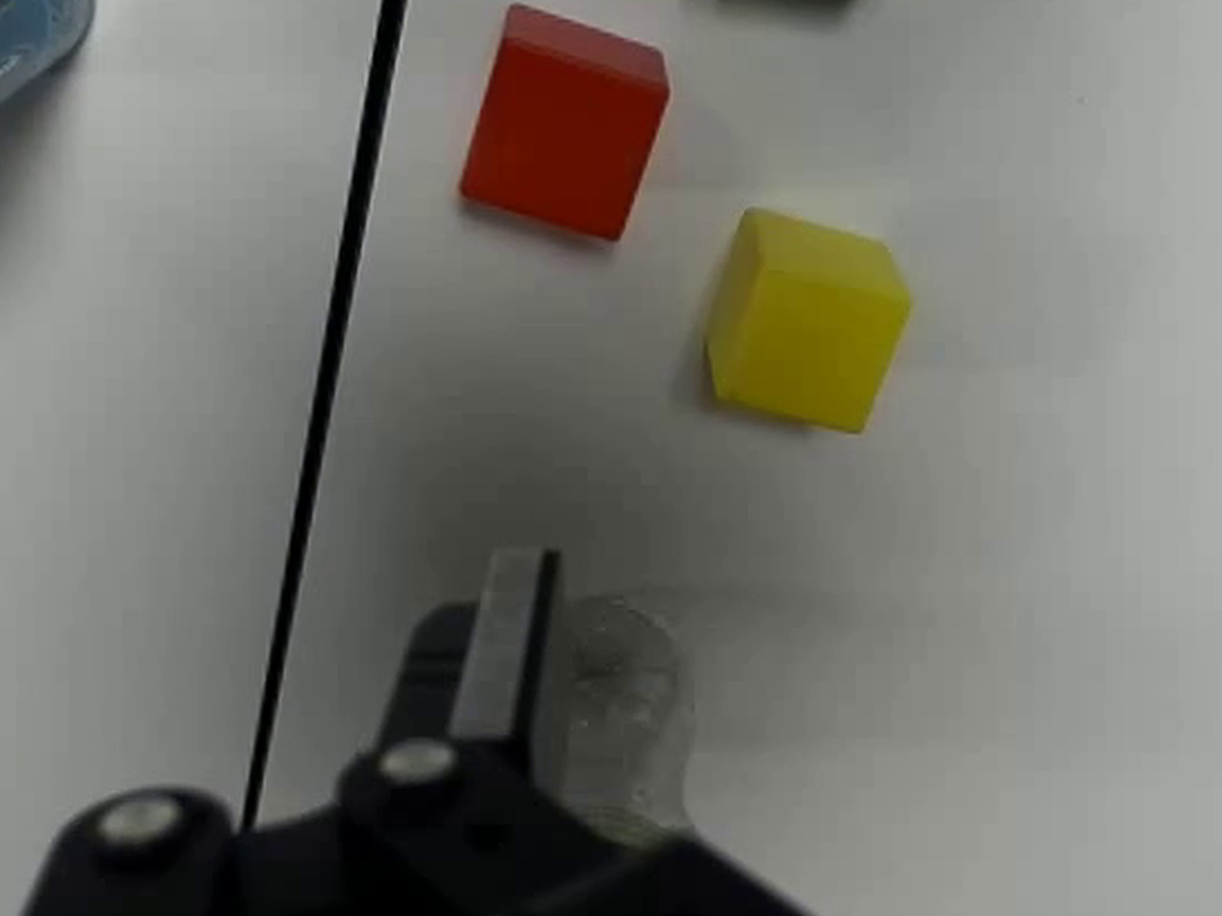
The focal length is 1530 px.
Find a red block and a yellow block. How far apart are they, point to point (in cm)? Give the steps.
Red block: at (570, 115), depth ≈ 43.4 cm
Yellow block: at (809, 304), depth ≈ 46.4 cm
Difference in the image plane ≈ 8.7 cm
Depth difference = 46.4 − 43.4 = 3.0 cm
Total distance = √(difference in the image plane² + depth difference²) = √(8.7² + 3.0²) = 9.2 cm
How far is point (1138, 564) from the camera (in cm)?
57.2
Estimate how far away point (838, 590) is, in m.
0.571
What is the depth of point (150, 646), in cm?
57.0
